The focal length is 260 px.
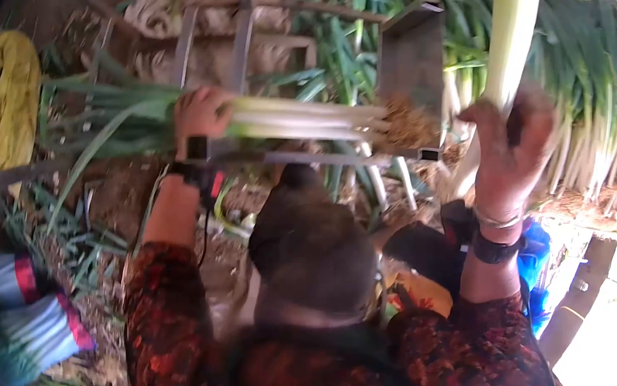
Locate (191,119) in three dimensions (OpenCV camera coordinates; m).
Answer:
(-0.185, -0.113, 0.360)

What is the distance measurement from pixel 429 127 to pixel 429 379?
14.02 inches

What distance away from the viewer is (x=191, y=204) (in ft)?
1.104

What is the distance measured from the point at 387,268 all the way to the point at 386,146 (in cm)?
45.6

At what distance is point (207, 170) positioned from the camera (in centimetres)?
36.3

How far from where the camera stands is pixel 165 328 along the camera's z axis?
0.671ft

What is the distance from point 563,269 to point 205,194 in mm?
1928

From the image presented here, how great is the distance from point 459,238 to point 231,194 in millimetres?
558

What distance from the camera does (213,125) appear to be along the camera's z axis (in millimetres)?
366

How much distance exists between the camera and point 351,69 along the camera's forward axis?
61.1cm

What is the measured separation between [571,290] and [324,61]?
238.6 cm

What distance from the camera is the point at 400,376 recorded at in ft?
0.569

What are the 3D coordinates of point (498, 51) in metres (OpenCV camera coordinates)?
(0.122, -0.096, 0.116)

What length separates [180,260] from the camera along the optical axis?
0.979 feet

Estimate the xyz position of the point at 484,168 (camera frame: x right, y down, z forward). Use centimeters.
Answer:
(14.5, -2.1, 17.5)

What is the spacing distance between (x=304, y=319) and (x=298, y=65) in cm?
60.9

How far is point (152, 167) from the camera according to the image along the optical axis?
2.038ft

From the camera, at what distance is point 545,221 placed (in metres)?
0.856
